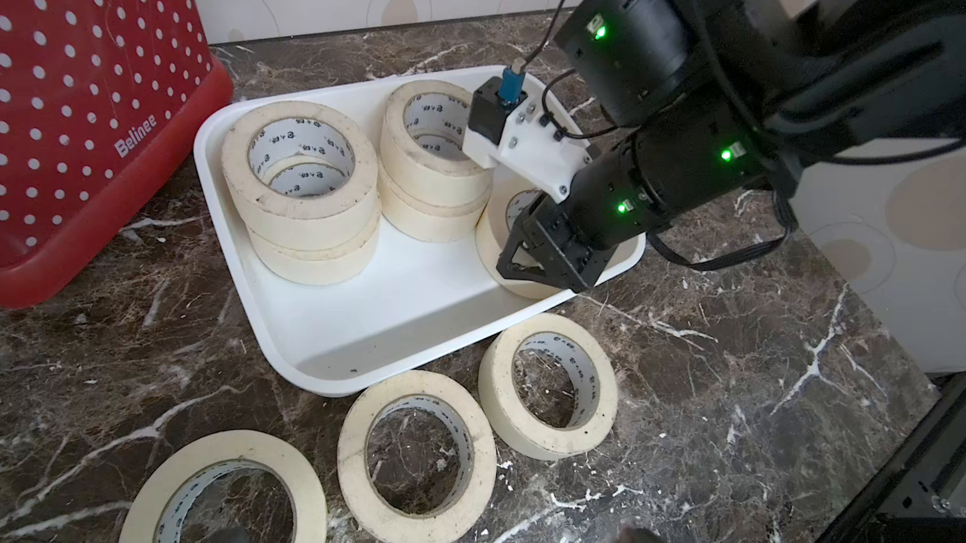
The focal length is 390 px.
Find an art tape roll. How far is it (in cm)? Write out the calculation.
Location: (422, 390)
Edges: (342, 493), (490, 430)
Span in pixels = √((490 − 342)² + (493 − 430)²) = 161 px
Real span ≈ 11.3 cm
Distance = focal length × real span / span in pixels = 390 × 11.3 / 161 = 27.4 cm
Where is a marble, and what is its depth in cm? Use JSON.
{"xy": [45, 402], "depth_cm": 26.9}
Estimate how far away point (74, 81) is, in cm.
24.5
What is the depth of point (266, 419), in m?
0.296
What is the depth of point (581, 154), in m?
0.286
